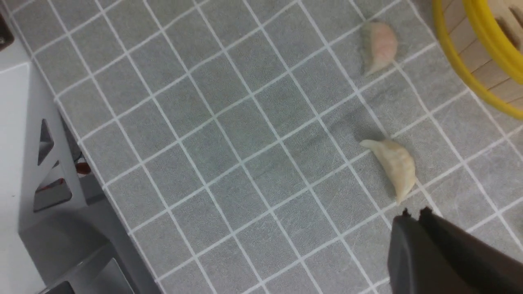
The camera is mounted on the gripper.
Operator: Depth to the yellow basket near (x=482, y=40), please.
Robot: That's 0.259 m.
